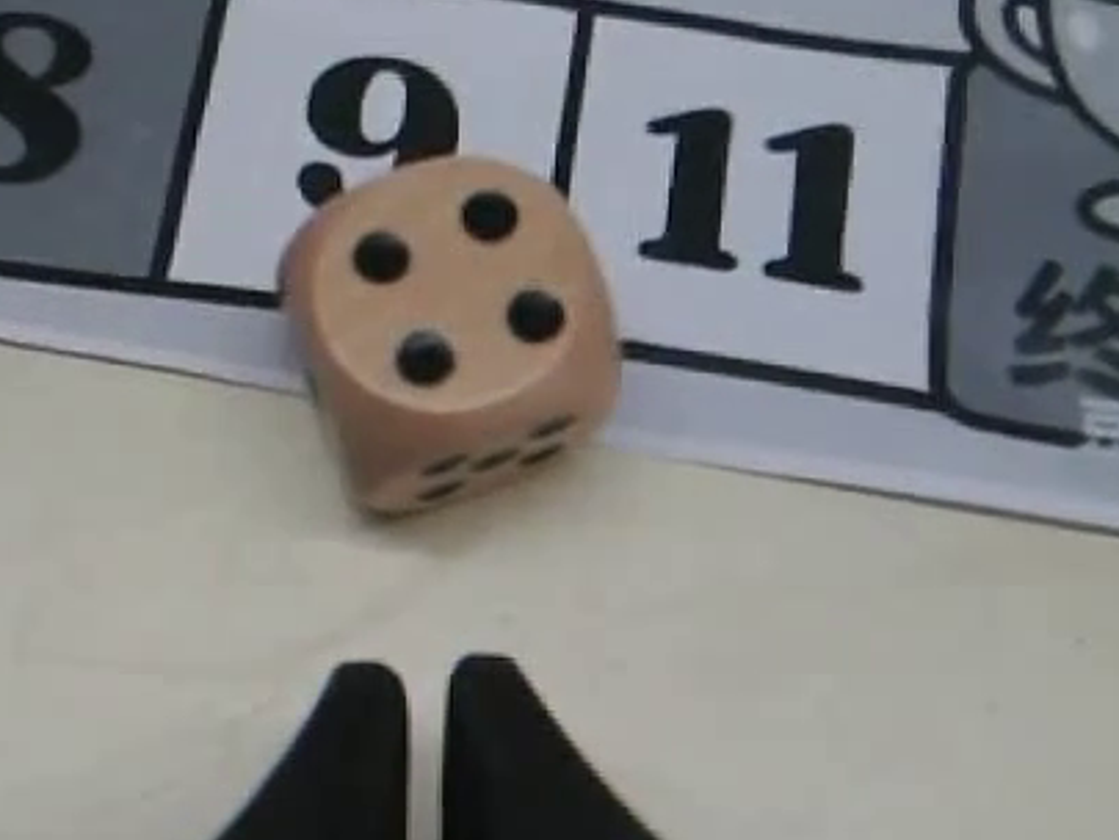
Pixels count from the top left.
Let's figure out how wide the die @ (446, 332) is.
Answer: ~1.2 in
